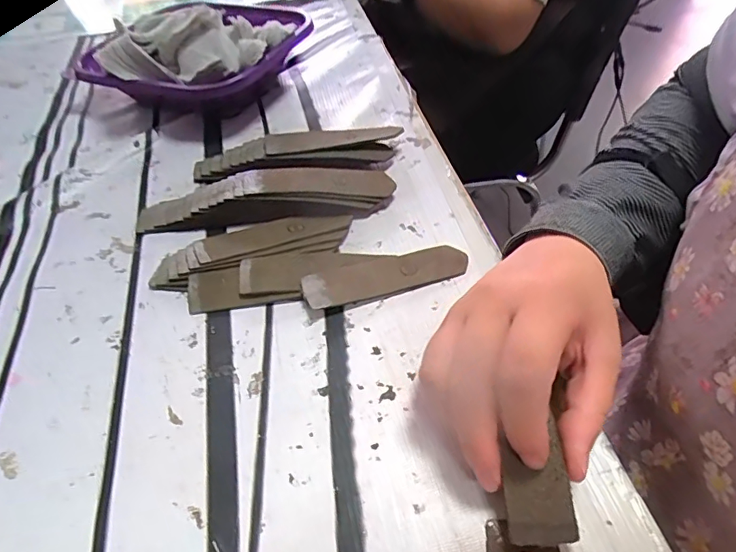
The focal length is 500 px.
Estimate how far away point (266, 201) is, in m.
0.347
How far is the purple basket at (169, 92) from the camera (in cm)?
45.8
